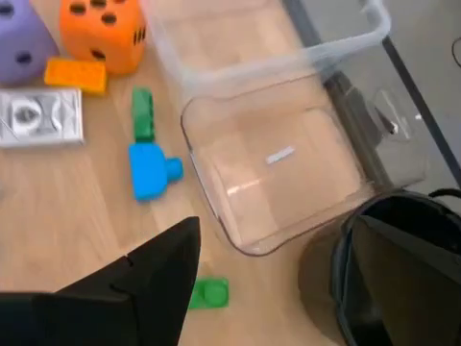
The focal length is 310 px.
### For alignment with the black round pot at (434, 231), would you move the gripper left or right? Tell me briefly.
It's right for the black round pot at (434, 231).

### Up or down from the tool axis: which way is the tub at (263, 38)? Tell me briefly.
Shift up.

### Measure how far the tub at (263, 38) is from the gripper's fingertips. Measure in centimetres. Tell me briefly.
43.8 cm.

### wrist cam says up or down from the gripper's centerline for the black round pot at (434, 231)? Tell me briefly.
Down in the wrist-cam view.

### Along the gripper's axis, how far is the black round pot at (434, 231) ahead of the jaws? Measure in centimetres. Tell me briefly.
18.7 cm forward.

